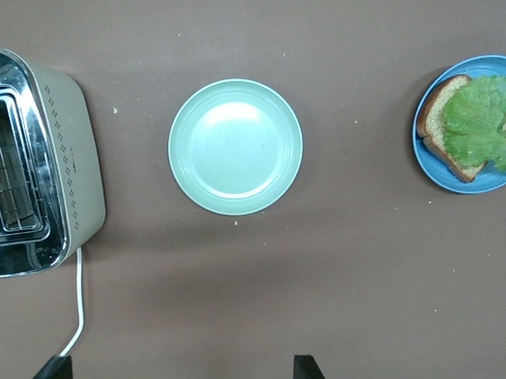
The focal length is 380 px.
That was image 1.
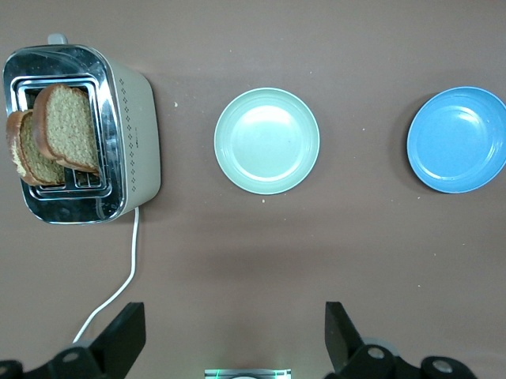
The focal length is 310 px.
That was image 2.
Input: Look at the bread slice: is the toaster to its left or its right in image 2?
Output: right
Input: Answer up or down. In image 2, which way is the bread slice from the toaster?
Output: down
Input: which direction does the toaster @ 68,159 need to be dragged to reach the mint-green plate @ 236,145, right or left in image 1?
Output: right
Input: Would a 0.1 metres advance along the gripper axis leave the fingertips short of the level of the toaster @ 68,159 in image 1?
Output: Yes
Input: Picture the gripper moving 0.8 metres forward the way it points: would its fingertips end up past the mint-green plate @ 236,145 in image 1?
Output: Yes
